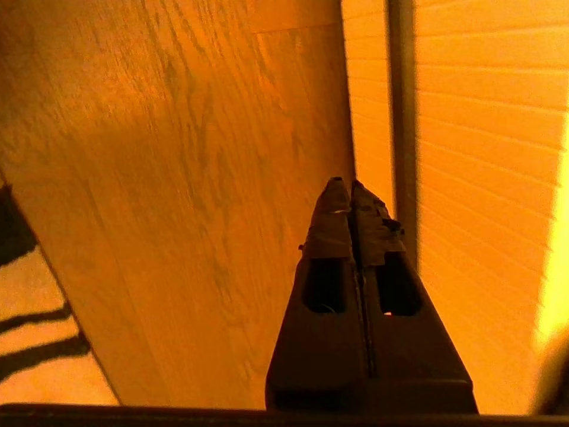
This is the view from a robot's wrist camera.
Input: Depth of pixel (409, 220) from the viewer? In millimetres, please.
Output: about 362 mm
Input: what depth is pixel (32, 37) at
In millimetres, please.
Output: about 481 mm
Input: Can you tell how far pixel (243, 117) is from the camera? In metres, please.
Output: about 0.564 m
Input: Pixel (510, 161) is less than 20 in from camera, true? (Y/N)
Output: Y
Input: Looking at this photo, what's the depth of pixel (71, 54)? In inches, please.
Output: about 19.5 in
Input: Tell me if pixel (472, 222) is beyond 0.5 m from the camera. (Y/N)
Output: N
